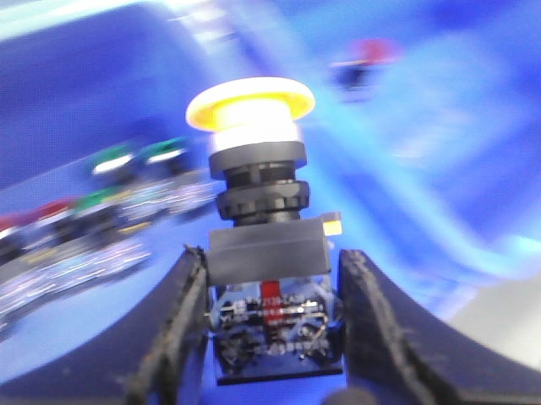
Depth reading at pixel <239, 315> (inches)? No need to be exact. 4
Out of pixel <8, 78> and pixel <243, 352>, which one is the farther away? pixel <8, 78>
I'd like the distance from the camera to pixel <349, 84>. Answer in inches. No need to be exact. 21
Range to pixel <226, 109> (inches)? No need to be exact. 5
